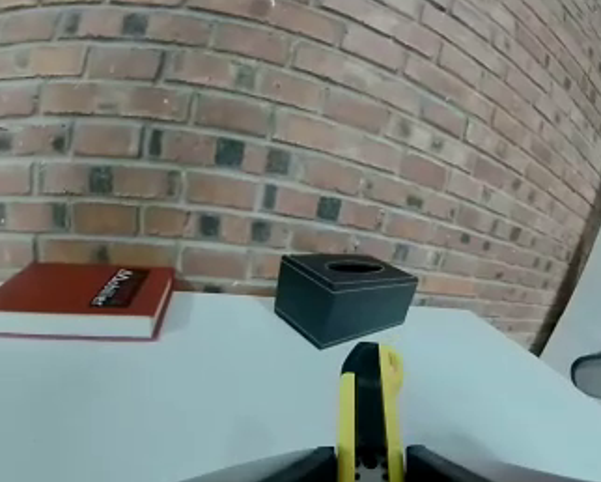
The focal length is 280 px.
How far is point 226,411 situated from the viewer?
0.749 feet

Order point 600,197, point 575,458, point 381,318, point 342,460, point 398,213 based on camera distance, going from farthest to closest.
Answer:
1. point 600,197
2. point 398,213
3. point 381,318
4. point 575,458
5. point 342,460

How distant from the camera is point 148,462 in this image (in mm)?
165

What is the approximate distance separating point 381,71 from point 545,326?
106.9 cm

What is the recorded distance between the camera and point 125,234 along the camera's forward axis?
0.433 metres

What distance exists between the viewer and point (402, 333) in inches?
16.93

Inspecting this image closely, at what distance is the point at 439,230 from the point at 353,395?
0.545 m

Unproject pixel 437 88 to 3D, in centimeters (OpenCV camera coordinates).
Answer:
(24.3, -30.3, 48.8)

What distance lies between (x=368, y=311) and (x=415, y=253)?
24.4cm

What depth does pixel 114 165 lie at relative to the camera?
408 mm

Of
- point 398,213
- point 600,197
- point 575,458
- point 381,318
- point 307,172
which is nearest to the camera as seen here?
point 575,458

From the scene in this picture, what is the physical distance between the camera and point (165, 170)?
0.429 metres

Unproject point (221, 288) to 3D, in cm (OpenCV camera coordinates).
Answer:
(-13.9, 7.9, 49.0)

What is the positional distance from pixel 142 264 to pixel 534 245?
958mm

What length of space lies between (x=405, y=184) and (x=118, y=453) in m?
0.565

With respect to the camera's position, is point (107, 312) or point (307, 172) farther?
point (307, 172)

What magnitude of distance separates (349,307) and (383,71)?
0.404 m

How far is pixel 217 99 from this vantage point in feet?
1.385

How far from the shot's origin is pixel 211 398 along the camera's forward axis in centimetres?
24.1

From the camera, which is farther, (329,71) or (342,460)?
(329,71)

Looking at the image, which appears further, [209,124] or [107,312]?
[209,124]

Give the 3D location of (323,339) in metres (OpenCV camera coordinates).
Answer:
(0.028, 0.125, 0.347)

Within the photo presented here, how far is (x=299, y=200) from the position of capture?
1.601 feet
